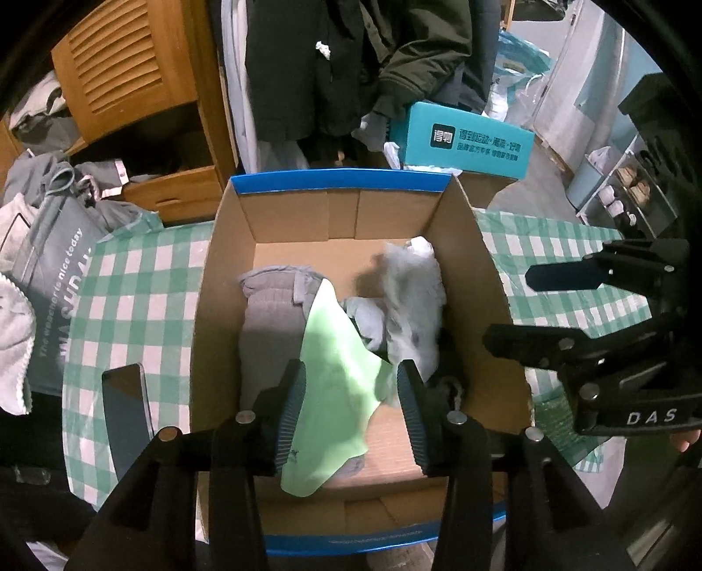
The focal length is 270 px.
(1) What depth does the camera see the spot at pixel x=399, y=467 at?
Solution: 22.2 cm.
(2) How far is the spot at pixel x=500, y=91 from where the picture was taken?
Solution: 40.6 cm.
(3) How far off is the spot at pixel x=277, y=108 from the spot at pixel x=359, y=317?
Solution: 42.5 cm.
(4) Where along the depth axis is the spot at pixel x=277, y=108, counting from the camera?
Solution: 39.9 cm.
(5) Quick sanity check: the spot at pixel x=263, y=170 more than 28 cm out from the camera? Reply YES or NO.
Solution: YES.
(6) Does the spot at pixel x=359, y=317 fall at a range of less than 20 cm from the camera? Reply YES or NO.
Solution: NO.
